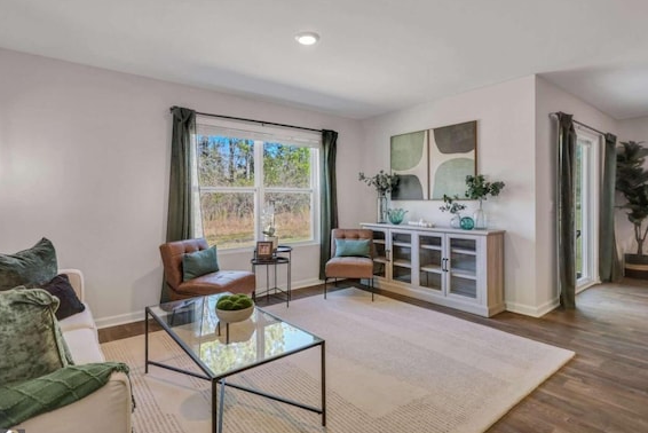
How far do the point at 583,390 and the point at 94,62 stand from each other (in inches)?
181

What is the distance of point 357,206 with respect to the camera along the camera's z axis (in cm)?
546

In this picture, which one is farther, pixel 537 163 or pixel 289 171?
pixel 289 171

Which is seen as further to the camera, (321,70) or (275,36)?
(321,70)

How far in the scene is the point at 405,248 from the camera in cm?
442

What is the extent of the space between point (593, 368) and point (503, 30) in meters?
2.55

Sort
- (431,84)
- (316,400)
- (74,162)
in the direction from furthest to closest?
(431,84) > (74,162) > (316,400)

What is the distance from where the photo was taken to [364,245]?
446cm

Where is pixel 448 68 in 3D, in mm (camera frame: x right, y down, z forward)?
(1196, -1432, 3311)

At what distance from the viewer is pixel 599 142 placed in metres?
5.00

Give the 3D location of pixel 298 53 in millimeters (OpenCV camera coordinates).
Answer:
(-223, -1404, 2927)

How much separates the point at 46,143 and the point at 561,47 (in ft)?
14.7

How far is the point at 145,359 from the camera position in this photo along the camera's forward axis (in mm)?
2452

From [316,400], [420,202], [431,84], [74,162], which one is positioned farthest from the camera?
[420,202]

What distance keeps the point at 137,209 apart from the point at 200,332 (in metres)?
1.96

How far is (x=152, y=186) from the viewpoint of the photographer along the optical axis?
3553mm

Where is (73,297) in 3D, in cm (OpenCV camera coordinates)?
(-174, 56, 238)

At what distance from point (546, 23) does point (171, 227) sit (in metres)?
3.72

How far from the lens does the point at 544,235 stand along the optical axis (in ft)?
12.2

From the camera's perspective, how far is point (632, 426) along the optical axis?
1904 mm

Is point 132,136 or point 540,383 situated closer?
point 540,383

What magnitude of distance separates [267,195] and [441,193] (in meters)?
2.24

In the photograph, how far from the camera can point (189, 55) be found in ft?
9.65
